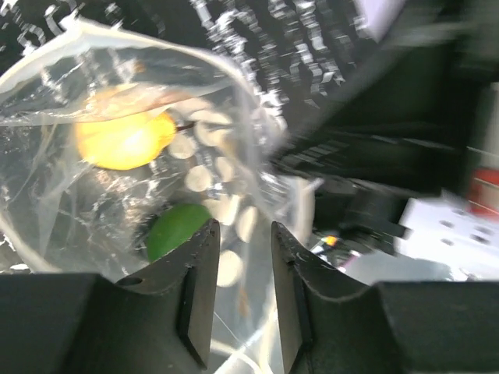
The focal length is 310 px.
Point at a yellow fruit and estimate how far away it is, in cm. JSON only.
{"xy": [125, 143], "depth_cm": 27.5}
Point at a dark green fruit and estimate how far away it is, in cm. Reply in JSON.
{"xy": [181, 221], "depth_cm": 31.6}
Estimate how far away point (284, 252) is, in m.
0.109
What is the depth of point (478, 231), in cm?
28.6
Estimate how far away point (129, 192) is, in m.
0.327
